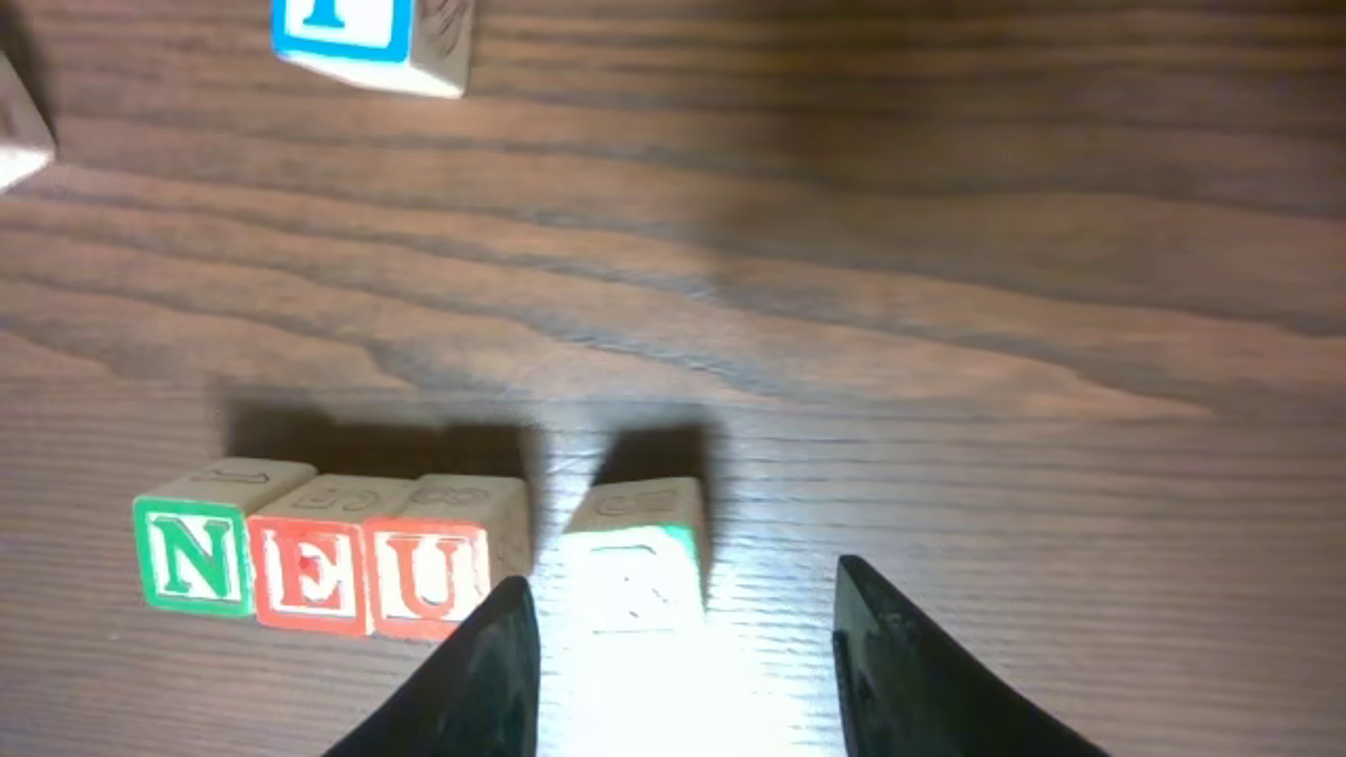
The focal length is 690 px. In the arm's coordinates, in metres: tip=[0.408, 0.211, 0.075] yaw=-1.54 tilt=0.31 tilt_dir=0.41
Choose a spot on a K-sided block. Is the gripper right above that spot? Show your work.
K-sided block: at (381, 43)
Where the gripper would land: (705, 463)
Offset right in the image: about -0.064 m
Offset up in the image: about 0.094 m
Image right, in the arm's axes = (cos(yaw), sin(yaw)) = (cos(-1.54), sin(-1.54)) = (0.031, -1.000)
Image up, in the arm's axes = (-sin(yaw), cos(yaw)) = (1.000, 0.031)
Move = offset right * image right + offset up * image up = -0.064 * (0.031, -1.000) + 0.094 * (1.000, 0.031) = (0.092, 0.067) m
Target = tip + move = (0.408, 0.211) + (0.092, 0.067) = (0.500, 0.278) m
Length of the move = sqrt(0.092^2 + 0.067^2) = 0.114 m
Lined up (within 0.02 m)? 0.114 >= 0.02, so no
